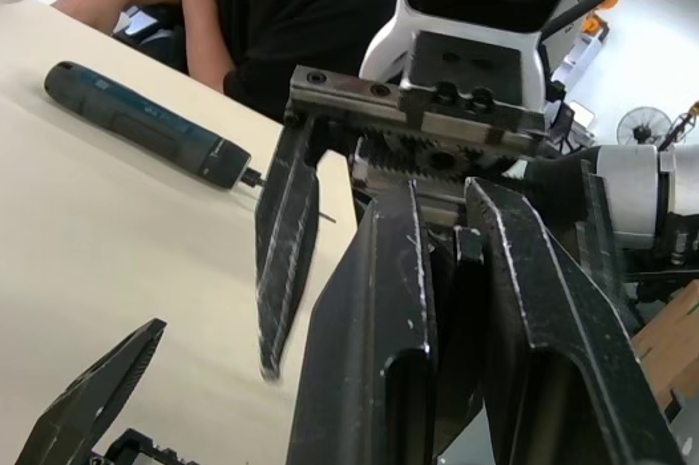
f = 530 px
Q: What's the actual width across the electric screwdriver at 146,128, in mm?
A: 39 mm
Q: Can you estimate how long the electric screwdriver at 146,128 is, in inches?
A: 6.9 in
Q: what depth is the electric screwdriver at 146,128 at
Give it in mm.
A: 442 mm
